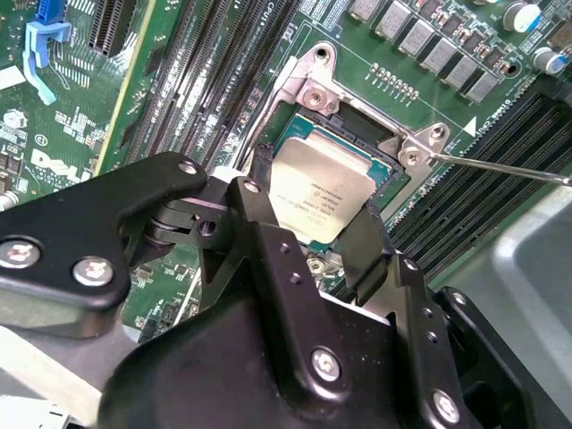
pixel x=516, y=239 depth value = 166 mm.
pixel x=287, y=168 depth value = 139 mm.
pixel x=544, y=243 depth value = 154 mm.
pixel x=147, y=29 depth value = 93 mm.
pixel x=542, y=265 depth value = 151 mm.
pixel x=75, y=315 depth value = 56 mm.
